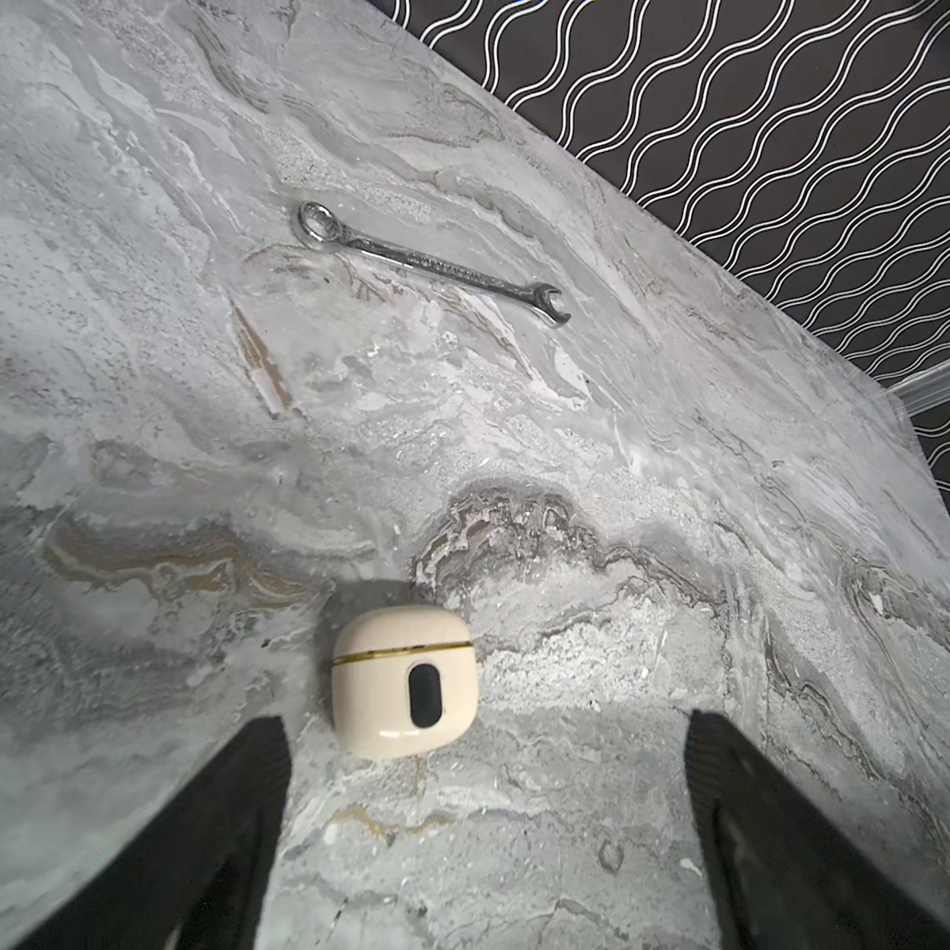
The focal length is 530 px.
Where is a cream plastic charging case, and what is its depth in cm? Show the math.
Position in the image: (402, 664)
Edge pixels: (332, 688), (477, 675)
Span in the image = √((477 - 332)² + (688 - 675)²) = 146 px
Physical span ≈ 5.2 cm
Distance = focal length · physical span / span in the image = 530 · 5.2 / 146 = 18.9 cm
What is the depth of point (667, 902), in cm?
23.2
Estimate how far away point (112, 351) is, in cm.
18.8
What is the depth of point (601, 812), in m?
0.230
